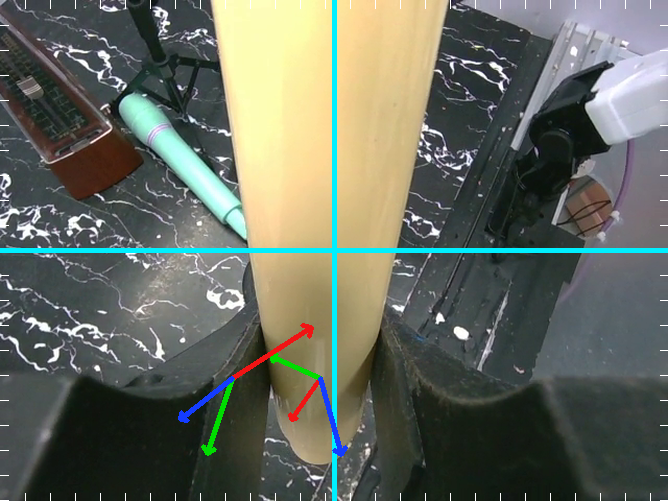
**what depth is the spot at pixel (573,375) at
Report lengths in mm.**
Depth: 439 millimeters.

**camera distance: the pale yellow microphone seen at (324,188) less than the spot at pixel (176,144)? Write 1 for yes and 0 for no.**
1

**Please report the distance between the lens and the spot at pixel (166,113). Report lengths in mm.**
Approximately 533 millimeters.

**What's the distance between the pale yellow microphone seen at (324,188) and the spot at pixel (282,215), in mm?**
About 10 millimeters apart.

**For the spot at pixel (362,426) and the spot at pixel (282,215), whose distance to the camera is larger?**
The spot at pixel (362,426) is further.

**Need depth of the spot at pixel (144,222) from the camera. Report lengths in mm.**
Somewhere near 481 millimeters.

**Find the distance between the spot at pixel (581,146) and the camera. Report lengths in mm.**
The spot at pixel (581,146) sits about 409 millimeters away.

